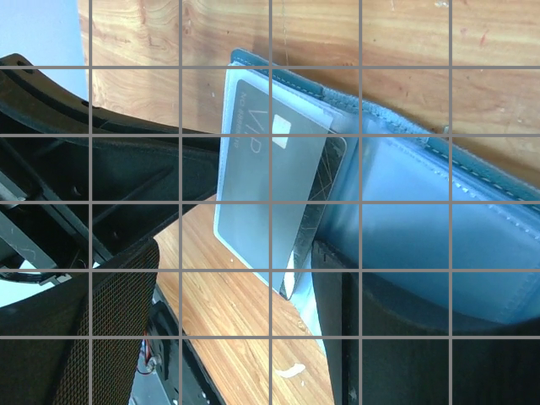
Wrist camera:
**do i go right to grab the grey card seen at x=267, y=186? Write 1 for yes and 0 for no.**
1

